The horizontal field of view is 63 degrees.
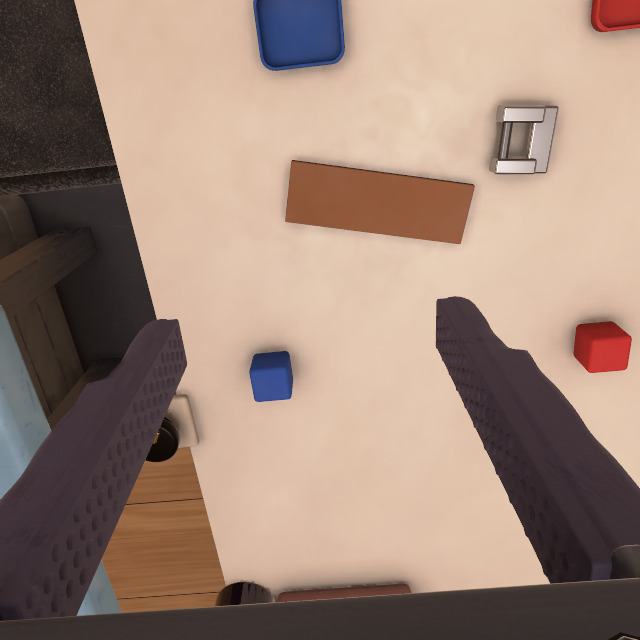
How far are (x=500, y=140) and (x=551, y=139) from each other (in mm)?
39

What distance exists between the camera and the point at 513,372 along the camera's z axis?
11.9 centimetres

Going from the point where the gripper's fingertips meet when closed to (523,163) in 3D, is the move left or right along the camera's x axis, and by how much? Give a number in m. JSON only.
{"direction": "right", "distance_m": 0.161}

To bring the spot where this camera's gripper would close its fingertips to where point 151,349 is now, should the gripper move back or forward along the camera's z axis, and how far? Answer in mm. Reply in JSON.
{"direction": "back", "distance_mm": 22}

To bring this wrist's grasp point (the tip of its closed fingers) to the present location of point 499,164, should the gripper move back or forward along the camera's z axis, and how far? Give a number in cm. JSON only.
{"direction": "forward", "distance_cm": 23.8}

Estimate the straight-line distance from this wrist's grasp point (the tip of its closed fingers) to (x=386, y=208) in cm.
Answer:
28.7

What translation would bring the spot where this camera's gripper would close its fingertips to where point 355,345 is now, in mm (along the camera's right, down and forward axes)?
(37, 20, 325)

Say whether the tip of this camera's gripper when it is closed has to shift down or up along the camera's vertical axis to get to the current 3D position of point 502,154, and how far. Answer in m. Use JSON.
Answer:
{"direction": "up", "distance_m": 0.132}

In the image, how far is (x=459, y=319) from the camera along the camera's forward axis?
0.486 ft

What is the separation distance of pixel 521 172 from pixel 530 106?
48 millimetres

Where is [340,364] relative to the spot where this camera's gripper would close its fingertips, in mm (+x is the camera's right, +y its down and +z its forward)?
(23, 39, 333)

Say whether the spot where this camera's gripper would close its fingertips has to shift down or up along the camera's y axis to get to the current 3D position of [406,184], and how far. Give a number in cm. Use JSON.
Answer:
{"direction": "up", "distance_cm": 11.4}

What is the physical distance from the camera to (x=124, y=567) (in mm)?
1766

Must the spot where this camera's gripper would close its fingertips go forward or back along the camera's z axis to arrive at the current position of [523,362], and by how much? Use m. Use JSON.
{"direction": "back", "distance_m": 0.045}

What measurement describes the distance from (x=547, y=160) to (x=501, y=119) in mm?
51

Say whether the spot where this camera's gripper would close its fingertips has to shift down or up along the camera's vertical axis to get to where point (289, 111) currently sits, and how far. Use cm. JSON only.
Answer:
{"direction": "up", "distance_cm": 16.6}

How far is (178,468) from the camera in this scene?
62.52 inches

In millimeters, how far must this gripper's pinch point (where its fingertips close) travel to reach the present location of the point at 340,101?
294

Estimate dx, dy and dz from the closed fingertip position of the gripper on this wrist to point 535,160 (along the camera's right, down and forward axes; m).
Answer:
(0.170, -0.127, 0.237)

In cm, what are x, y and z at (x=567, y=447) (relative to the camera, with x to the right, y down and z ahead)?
(4.4, 2.3, 9.4)
